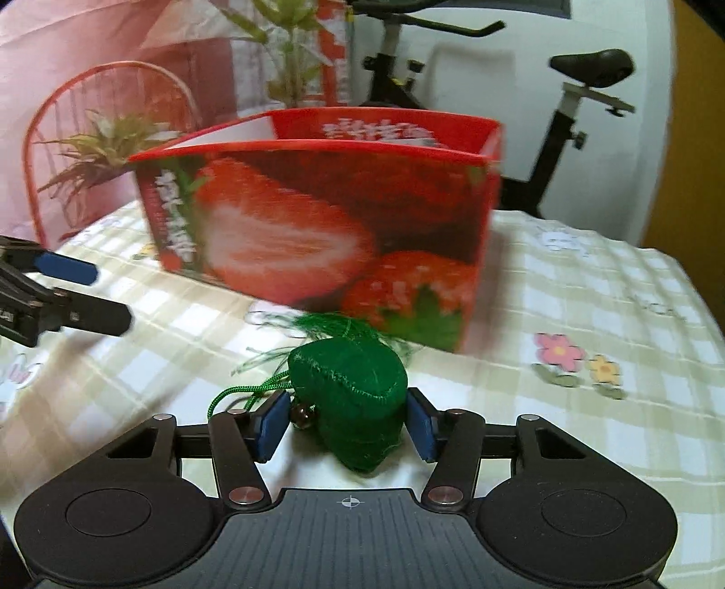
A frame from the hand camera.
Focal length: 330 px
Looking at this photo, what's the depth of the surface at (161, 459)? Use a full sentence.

Along the camera's viewing axis, the surface at (161, 459) is 64 mm out.

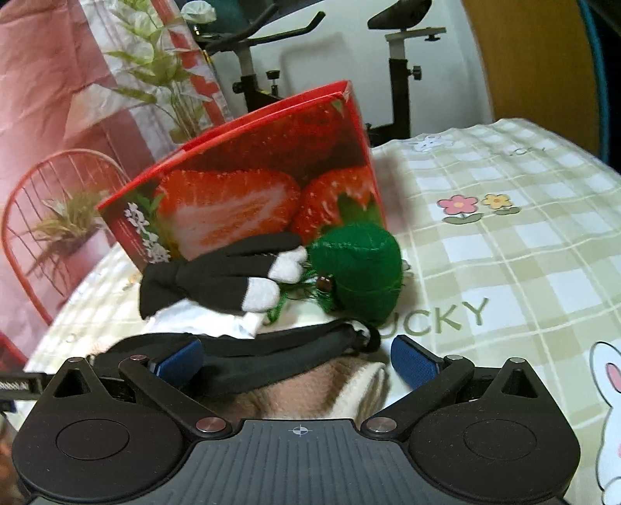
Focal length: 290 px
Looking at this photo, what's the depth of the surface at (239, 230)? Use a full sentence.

Along the camera's viewing axis, the surface at (239, 230) is 268 mm out.

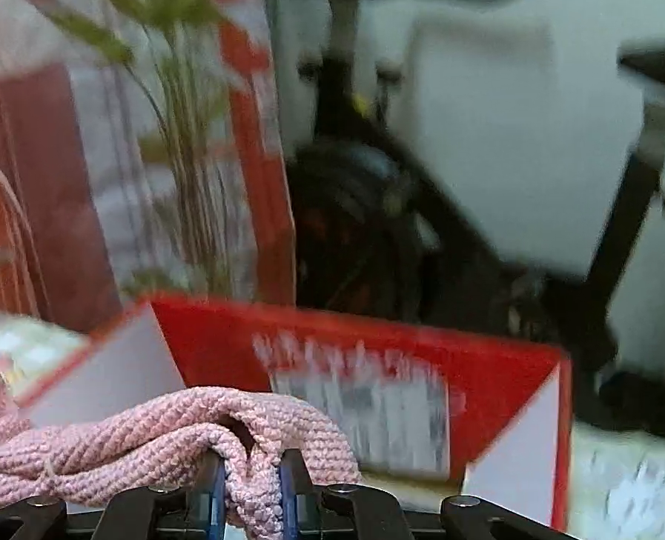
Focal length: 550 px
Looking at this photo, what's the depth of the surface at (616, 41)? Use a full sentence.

Along the camera's viewing axis, the surface at (616, 41) is 934 mm out.

